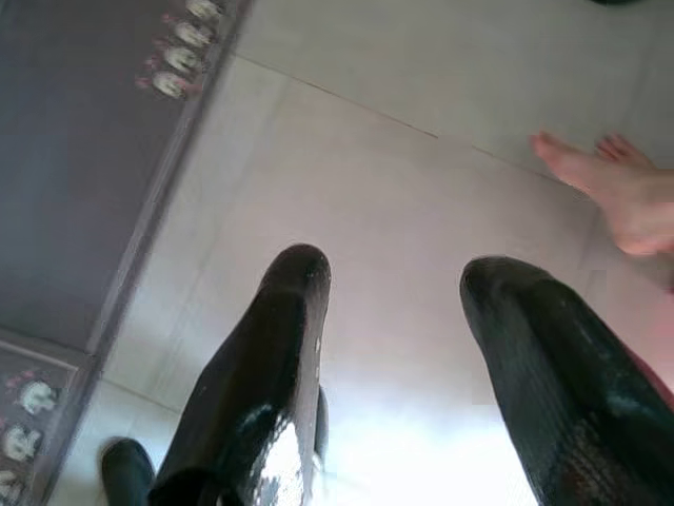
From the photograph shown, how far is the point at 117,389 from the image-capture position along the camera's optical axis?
65.3 cm

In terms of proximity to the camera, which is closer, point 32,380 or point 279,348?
point 279,348

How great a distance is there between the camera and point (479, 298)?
3.50 inches

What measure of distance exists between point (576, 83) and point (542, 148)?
0.887 feet

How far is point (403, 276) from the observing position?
2.254ft

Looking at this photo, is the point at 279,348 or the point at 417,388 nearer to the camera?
the point at 279,348

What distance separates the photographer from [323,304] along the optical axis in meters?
0.093

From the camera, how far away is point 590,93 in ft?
2.733

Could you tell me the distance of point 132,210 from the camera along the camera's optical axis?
69.4cm

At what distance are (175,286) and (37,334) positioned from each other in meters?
0.220

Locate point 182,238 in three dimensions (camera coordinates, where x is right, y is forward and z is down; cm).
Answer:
(-25.1, 69.0, -1.1)

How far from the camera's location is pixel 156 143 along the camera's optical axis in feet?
2.334

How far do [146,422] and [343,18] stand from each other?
0.755 meters

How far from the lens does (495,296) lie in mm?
82

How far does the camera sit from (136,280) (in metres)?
0.677

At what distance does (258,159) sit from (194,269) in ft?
0.683

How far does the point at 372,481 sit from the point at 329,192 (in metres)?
0.455

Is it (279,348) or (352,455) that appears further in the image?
(352,455)

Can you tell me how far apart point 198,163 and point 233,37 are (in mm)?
235

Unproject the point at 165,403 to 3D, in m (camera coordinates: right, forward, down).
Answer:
(-0.264, 0.652, 0.242)

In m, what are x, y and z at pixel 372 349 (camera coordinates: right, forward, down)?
(0.055, 0.669, 0.163)
